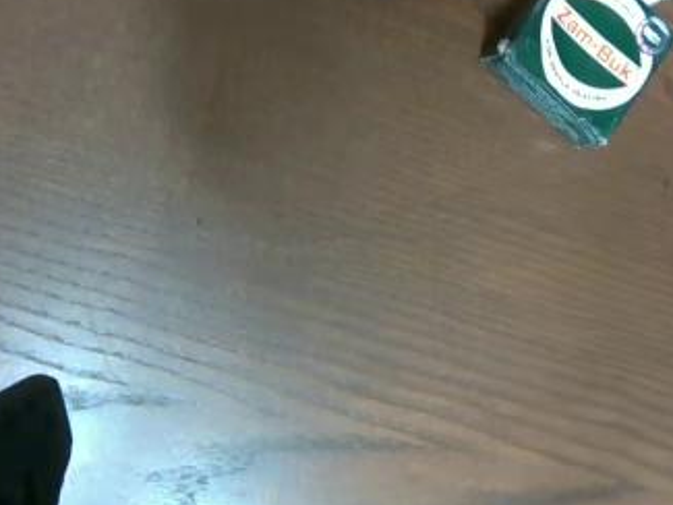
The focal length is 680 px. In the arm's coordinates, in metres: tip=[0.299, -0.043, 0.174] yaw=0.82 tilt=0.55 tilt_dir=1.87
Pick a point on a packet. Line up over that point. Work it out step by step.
Packet: at (578, 58)
Spot straight below the gripper: (247, 268)
Gap right in the image ≈ 0.134 m
Gap up in the image ≈ 0.088 m
Image right, in the arm's axes = (cos(yaw), sin(yaw)) = (cos(0.82), sin(0.82)) = (0.682, 0.731)
Image up, in the arm's axes = (-sin(yaw), cos(yaw)) = (-0.731, 0.682)
Move = gap right * image right + gap up * image up = 0.134 * (0.682, 0.731) + 0.088 * (-0.731, 0.682) = (0.027, 0.158) m
Goal = tip + move = (0.299, -0.043) + (0.027, 0.158) = (0.326, 0.115) m
Distance to move = sqrt(0.027^2 + 0.158^2) = 0.160 m
Lined up to begin with (within 0.02 m)? 0.160 >= 0.02, so no
